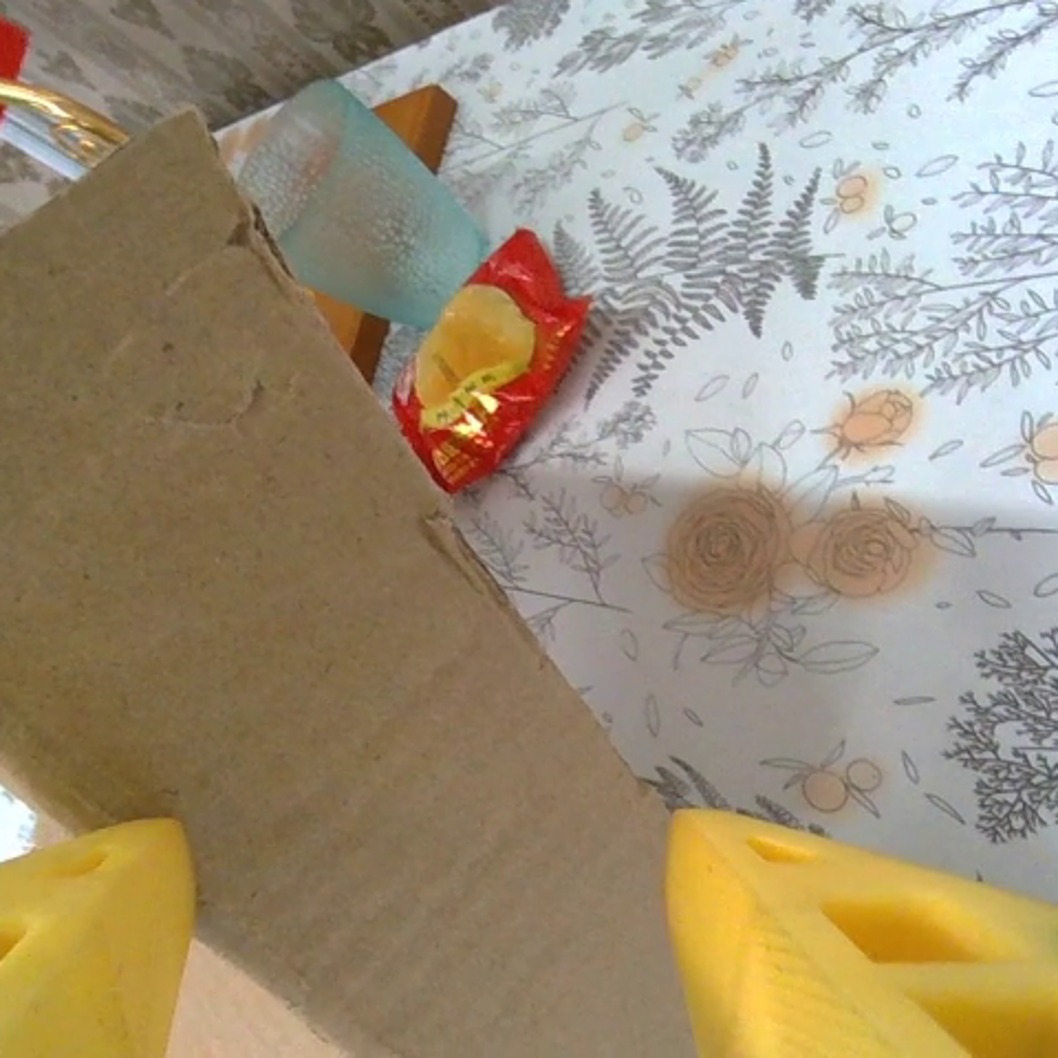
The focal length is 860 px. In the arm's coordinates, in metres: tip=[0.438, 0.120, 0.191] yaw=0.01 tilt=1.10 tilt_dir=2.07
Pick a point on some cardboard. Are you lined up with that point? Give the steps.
Cardboard: at (98, 505)
Where the gripper would land if lowered vertically: (911, 908)
Error right in the picture ≈ -0.003 m
Error up in the picture ≈ 0.027 m
Picture right, in the arm's axes = (cos(yaw), sin(yaw)) = (cos(0.01), sin(0.01)) = (1.000, 0.010)
Picture up, in the arm's axes = (-sin(yaw), cos(yaw)) = (-0.010, 1.000)
Move = error right × picture right + error up × picture up = -0.003 × (1.000, 0.010) + 0.027 × (-0.010, 1.000) = (-0.003, 0.027) m
Goal = tip + move = (0.438, 0.120) + (-0.003, 0.027) = (0.435, 0.147) m
Distance to move = √((-0.003)² + 0.027²) = 0.027 m
Lined up (within 0.02 m)? 0.027 ≥ 0.02, so no
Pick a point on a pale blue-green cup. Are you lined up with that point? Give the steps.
Pale blue-green cup: at (369, 230)
Where the gripper would land if lowered vertically: (911, 908)
Error right in the picture ≈ -0.114 m
Error up in the picture ≈ 0.249 m
Picture right, in the arm's axes = (cos(yaw), sin(yaw)) = (cos(0.01), sin(0.01)) = (1.000, 0.010)
Picture up, in the arm's axes = (-sin(yaw), cos(yaw)) = (-0.010, 1.000)
Move = error right × picture right + error up × picture up = -0.114 × (1.000, 0.010) + 0.249 × (-0.010, 1.000) = (-0.116, 0.248) m
Goal = tip + move = (0.438, 0.120) + (-0.116, 0.248) = (0.322, 0.368) m
Distance to move = √((-0.116)² + 0.248²) = 0.274 m
Lined up (within 0.02 m)? 0.274 ≥ 0.02, so no
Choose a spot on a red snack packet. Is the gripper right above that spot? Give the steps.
Red snack packet: at (501, 347)
Where the gripper would land if lowered vertically: (911, 908)
Error right in the picture ≈ -0.093 m
Error up in the picture ≈ 0.211 m
Picture right, in the arm's axes = (cos(yaw), sin(yaw)) = (cos(0.01), sin(0.01)) = (1.000, 0.010)
Picture up, in the arm's axes = (-sin(yaw), cos(yaw)) = (-0.010, 1.000)
Move = error right × picture right + error up × picture up = -0.093 × (1.000, 0.010) + 0.211 × (-0.010, 1.000) = (-0.095, 0.210) m
Goal = tip + move = (0.438, 0.120) + (-0.095, 0.210) = (0.343, 0.330) m
Distance to move = √((-0.095)² + 0.210²) = 0.230 m
Lined up (within 0.02 m)? 0.230 ≥ 0.02, so no
